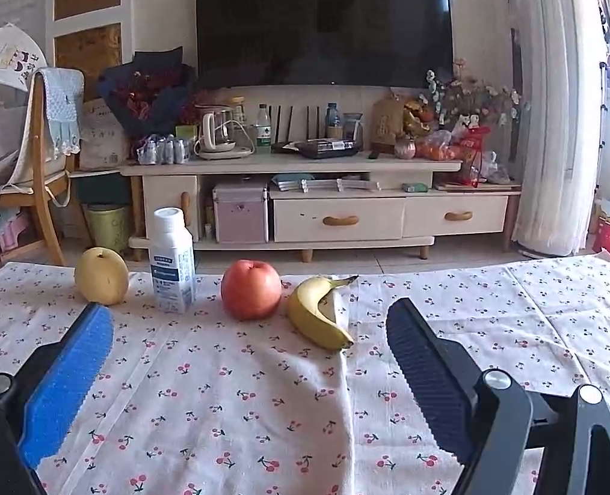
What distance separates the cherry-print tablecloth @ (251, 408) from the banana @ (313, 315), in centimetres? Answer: 13.8 cm
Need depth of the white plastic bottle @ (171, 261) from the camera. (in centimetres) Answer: 44.1 cm
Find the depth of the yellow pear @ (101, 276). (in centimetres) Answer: 44.8 cm
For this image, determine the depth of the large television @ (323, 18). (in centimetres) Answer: 144.0 cm
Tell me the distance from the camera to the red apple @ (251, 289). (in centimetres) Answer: 44.8 cm
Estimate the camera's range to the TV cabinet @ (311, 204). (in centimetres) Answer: 150.0 cm
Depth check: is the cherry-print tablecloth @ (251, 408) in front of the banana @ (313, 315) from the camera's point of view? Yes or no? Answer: yes
